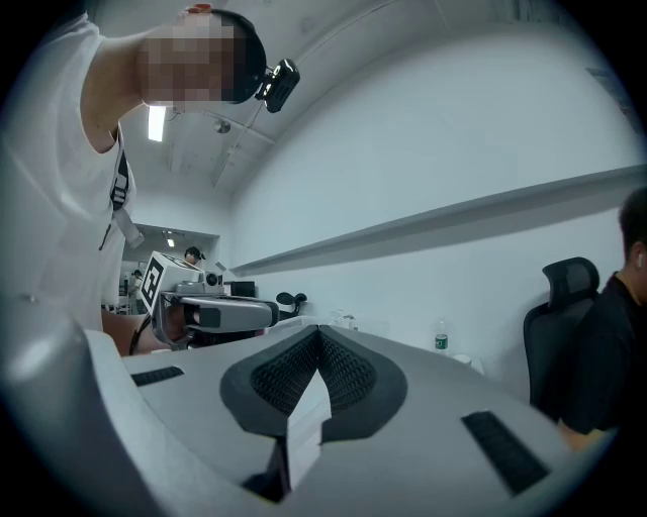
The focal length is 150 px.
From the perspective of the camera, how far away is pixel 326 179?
1065mm

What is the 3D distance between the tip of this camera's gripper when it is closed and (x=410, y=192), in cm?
80.1

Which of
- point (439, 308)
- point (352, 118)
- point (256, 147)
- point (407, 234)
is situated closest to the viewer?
point (439, 308)

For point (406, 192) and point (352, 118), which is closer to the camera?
point (406, 192)

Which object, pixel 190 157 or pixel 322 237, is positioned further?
pixel 190 157

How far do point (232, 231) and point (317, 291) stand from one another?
228.5cm

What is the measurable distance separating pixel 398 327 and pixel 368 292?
11.22 inches

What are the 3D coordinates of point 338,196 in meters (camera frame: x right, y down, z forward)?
(0.126, -0.393, 0.978)

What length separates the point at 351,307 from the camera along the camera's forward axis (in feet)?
3.356

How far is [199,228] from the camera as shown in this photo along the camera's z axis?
2.388m

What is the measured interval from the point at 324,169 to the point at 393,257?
83.0 centimetres

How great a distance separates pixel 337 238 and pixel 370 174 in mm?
458

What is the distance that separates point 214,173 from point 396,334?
3652mm

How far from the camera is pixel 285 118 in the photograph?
147.8 centimetres

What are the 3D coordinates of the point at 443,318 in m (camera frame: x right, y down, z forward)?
(0.607, 0.312, 0.595)

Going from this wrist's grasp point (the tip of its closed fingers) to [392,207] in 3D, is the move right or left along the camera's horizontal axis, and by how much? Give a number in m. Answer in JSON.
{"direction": "right", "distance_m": 0.383}

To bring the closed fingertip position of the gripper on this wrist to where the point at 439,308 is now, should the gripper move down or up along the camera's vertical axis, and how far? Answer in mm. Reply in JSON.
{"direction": "down", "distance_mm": 224}

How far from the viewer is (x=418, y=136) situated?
60.9cm

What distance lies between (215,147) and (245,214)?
124.8cm

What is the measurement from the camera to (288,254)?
59.11 inches

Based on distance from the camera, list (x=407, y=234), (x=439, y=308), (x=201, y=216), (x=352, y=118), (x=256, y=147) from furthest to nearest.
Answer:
(x=201, y=216), (x=256, y=147), (x=352, y=118), (x=407, y=234), (x=439, y=308)

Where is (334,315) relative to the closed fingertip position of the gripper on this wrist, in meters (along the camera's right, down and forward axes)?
(0.120, 0.406, 1.000)

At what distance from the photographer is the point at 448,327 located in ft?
1.966

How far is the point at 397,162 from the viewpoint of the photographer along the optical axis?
0.698 meters

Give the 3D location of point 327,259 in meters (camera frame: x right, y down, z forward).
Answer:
(0.062, 0.031, 1.208)

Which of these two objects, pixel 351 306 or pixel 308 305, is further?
pixel 308 305

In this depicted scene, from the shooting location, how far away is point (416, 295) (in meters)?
0.740
